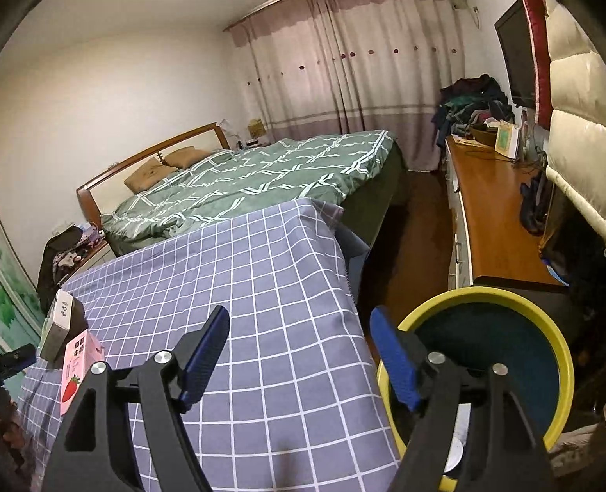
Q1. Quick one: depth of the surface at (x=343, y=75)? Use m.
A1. Depth: 2.211m.

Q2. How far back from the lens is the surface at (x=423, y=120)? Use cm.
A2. Its depth is about 207.8cm.

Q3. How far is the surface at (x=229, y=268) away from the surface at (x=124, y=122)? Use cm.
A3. Somewhere around 255.9cm.

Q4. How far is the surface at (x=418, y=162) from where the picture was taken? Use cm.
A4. It's roughly 236.1cm from the lens.

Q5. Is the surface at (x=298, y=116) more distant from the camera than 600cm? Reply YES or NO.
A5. NO

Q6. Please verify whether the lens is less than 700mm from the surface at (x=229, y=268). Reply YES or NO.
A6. YES

